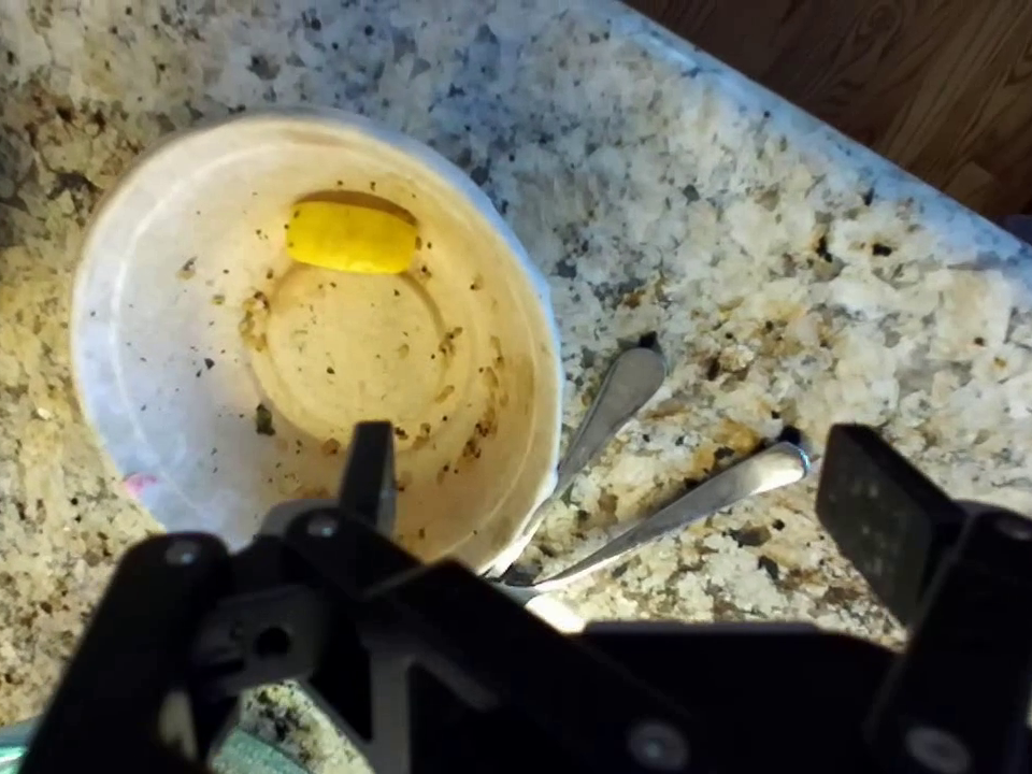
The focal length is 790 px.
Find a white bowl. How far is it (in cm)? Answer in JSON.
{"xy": [223, 331], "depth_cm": 36.5}
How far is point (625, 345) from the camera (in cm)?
32.8
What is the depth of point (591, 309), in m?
0.33
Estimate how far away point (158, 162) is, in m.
0.28
